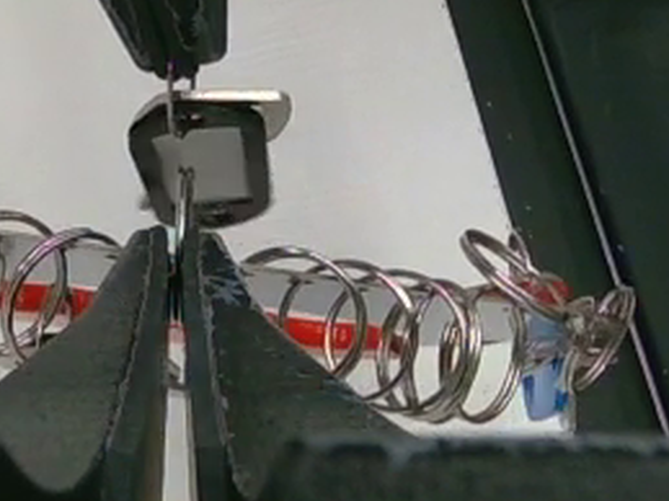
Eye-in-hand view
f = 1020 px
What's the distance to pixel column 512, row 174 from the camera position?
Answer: 429 mm.
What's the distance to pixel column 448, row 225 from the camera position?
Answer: 422 mm.
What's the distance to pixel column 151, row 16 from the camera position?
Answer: 132 mm.
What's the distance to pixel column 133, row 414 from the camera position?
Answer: 84 mm.
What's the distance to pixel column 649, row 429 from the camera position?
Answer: 398 mm.
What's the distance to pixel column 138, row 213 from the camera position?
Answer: 427 mm.
